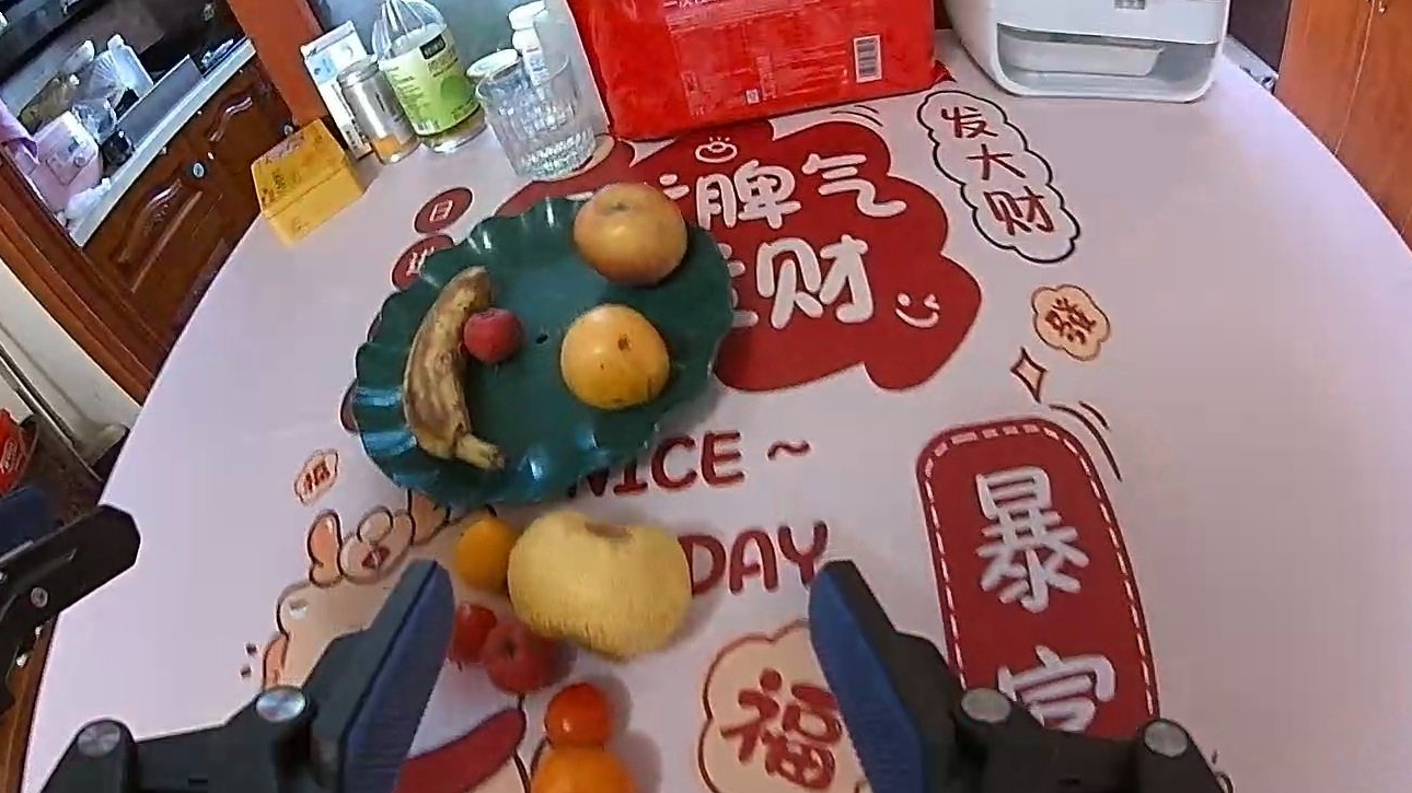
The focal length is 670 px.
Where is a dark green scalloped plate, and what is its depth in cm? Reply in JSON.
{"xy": [552, 439], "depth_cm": 35.7}
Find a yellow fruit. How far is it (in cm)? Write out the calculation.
Position in the image: (613, 356)
Edges: (560, 357), (668, 357)
Apparent span = 668 - 560 = 108 px
Actual span ≈ 5.4 cm
Distance = focal length · actual span / apparent span = 670 · 5.4 / 108 = 33.5 cm
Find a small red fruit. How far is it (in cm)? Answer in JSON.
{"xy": [521, 662], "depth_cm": 26.4}
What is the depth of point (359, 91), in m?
0.590
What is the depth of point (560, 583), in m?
0.242
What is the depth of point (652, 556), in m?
0.252
